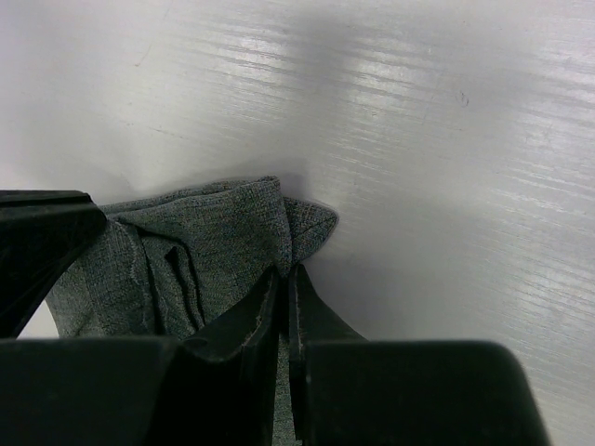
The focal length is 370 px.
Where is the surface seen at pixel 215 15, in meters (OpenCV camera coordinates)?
(-0.030, -0.075, 0.129)

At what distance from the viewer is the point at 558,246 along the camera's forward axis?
107mm

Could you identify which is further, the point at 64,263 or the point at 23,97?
the point at 23,97

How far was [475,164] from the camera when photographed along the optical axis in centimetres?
10.9

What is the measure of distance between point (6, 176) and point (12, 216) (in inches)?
4.93

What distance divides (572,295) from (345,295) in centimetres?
7.2

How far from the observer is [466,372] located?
0.032 meters

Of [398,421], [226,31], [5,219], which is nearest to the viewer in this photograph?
[398,421]

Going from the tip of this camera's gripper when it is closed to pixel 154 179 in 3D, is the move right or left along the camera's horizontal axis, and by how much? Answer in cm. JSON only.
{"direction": "left", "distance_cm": 5.9}

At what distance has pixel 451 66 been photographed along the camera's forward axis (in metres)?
0.105

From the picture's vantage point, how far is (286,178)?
13.6 centimetres

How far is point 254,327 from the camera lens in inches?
3.30

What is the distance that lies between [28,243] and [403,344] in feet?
0.423

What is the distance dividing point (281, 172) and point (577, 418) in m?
0.129

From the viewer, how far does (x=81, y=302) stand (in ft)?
0.565

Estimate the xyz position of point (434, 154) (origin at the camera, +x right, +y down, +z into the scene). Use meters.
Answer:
(0.042, -0.022, 0.113)

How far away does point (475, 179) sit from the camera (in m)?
0.111

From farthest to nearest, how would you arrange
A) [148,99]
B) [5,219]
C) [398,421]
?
[148,99], [5,219], [398,421]

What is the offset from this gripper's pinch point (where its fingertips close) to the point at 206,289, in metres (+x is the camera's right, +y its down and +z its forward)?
(-0.034, 0.008, 0.007)

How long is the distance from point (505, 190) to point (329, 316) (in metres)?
0.065

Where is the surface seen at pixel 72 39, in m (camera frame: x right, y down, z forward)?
(-0.099, -0.081, 0.158)

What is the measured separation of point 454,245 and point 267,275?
6.3cm

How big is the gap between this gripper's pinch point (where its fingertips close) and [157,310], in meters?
0.066

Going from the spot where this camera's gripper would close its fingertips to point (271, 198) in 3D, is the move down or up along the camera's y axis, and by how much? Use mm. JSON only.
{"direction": "up", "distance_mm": 29}

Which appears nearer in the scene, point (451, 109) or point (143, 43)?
point (451, 109)

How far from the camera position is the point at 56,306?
0.583 ft
